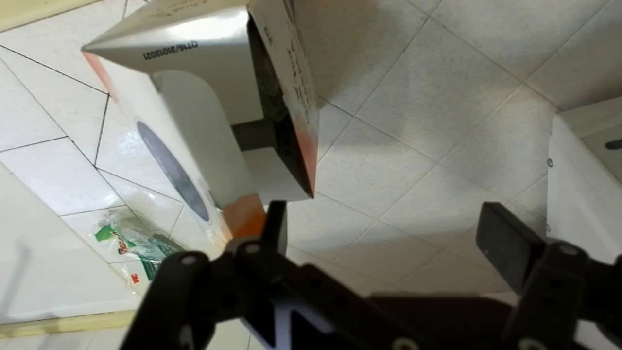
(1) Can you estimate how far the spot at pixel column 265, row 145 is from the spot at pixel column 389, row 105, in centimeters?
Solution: Approx. 17.1 centimeters
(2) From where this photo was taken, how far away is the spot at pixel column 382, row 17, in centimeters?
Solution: Approx. 28.9 centimeters
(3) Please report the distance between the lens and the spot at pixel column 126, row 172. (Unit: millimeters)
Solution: Approx. 416 millimeters
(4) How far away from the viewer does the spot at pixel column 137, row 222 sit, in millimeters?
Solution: Approx. 473 millimeters
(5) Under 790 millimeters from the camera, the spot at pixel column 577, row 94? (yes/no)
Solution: Yes
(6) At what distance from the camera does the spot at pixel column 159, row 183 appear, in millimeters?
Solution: Approx. 425 millimeters
